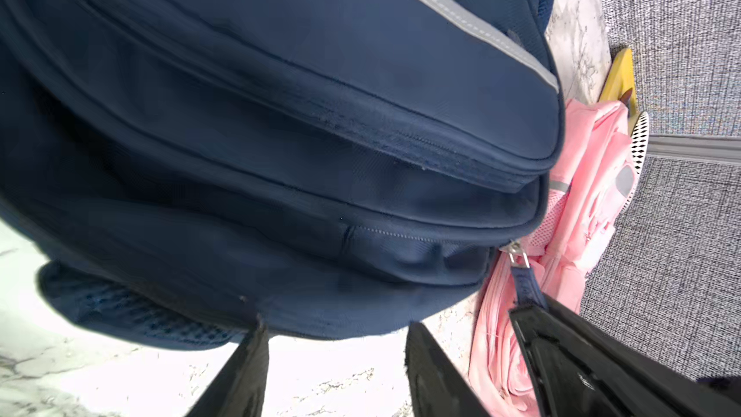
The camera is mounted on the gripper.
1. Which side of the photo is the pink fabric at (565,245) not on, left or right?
left
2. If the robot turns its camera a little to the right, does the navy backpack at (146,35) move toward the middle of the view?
no
